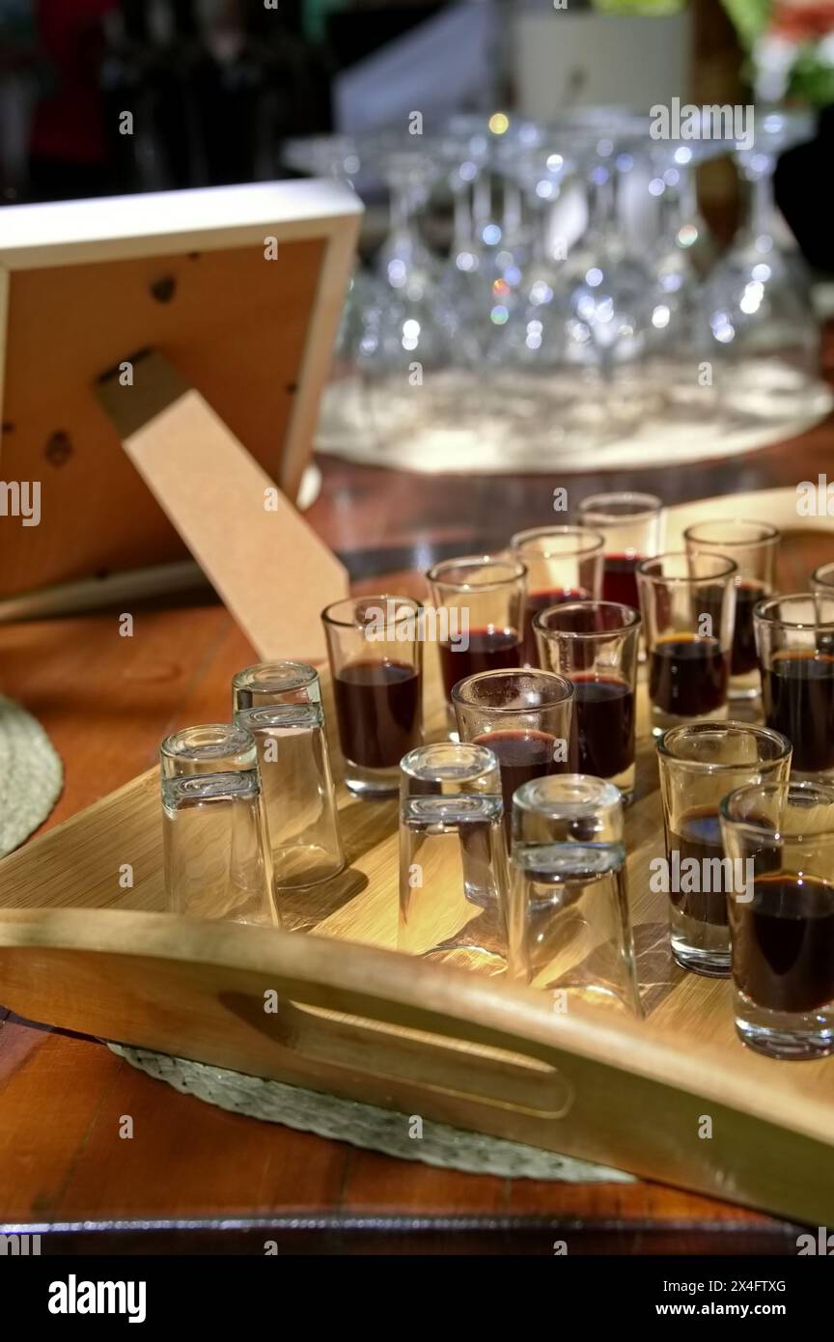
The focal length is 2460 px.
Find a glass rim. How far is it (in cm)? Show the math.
Position in the image: (717, 730)
Edge pixels: (655, 745), (790, 742)
Size in pixels = sqrt((790 - 655)^2 + (745 - 742)^2) = 135 px
Physical size ≈ 4.5 cm
Distance = focal length * physical size / size in pixels = 2460 * 4.5 / 135 = 82.0 cm
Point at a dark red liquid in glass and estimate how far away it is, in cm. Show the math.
Position in the image: (377, 712)
Edge pixels: (375, 661), (378, 768)
Size in pixels = sqrt((378 - 375)^2 + (768 - 661)^2) = 107 px
Physical size ≈ 4.2 cm
Distance = focal length * physical size / size in pixels = 2460 * 4.2 / 107 = 96.6 cm
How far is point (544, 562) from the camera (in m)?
1.074
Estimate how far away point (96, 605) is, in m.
1.312
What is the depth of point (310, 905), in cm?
88.1
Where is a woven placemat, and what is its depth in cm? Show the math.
Position in the image: (366, 1125)
Edge pixels: (109, 1045), (631, 1181)
Size in pixels = sqrt((631 - 109)^2 + (1181 - 1045)^2) = 539 px
Physical size ≈ 16.7 cm
Distance = focal length * physical size / size in pixels = 2460 * 16.7 / 539 = 76.2 cm
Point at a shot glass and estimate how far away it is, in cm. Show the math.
Position in the image: (700, 829)
Edge pixels: (689, 966), (722, 722)
Size in pixels = sqrt((722 - 689)^2 + (966 - 722)^2) = 246 px
Physical size ≈ 8.2 cm
Distance = focal length * physical size / size in pixels = 2460 * 8.2 / 246 = 82.0 cm
